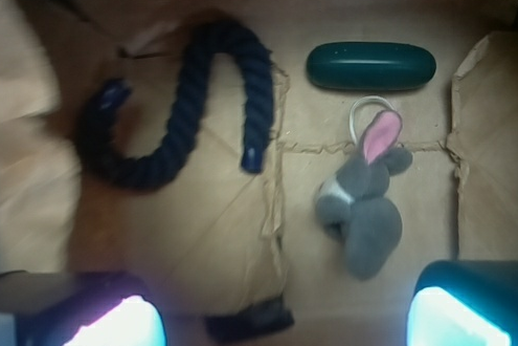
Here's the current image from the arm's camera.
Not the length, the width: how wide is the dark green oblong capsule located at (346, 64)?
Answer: around 25 mm
